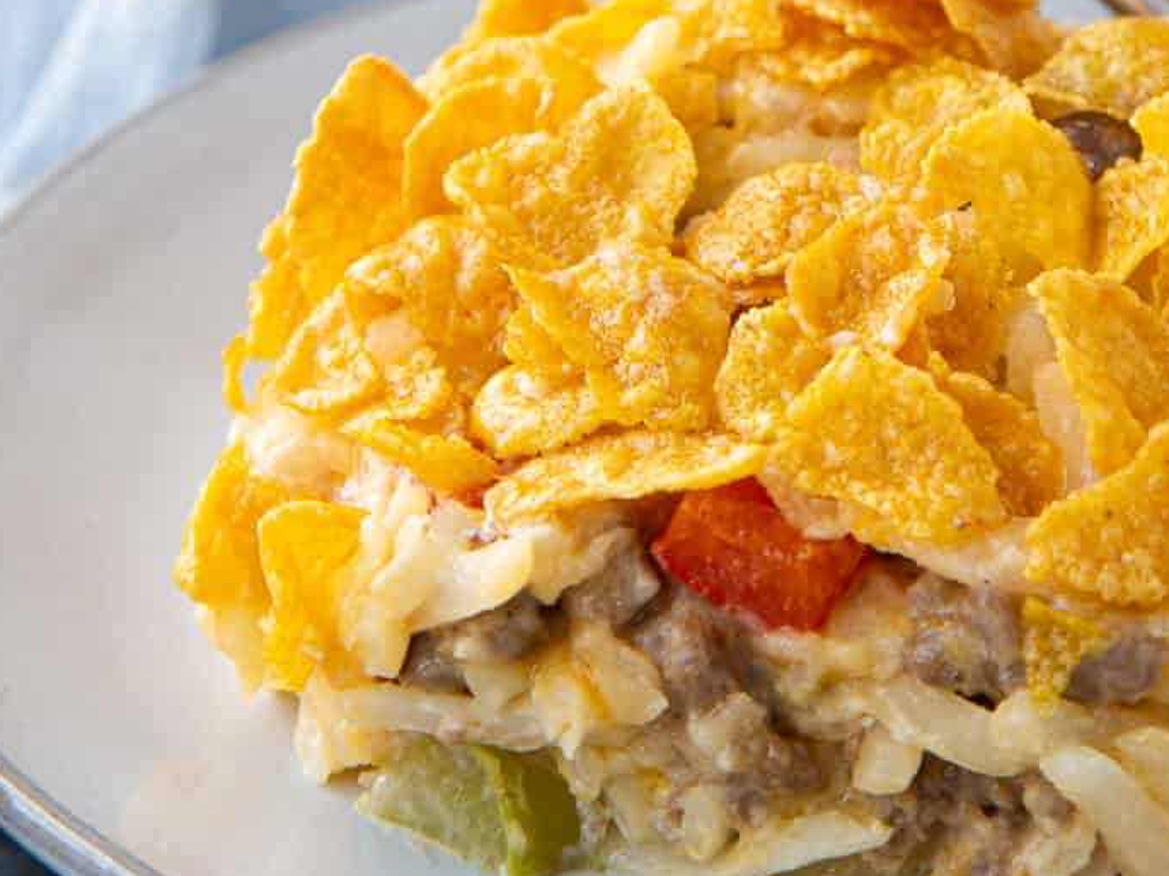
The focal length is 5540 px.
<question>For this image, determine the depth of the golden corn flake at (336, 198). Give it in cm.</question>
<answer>It's 38.8 centimetres away.</answer>
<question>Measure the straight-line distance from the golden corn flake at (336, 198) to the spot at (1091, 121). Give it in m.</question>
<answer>roughly 0.053 metres</answer>
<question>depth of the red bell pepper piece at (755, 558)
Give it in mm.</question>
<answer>360 millimetres or so.</answer>
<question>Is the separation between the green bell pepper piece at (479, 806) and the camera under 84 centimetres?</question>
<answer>yes</answer>
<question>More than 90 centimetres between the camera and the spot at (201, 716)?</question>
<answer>no</answer>
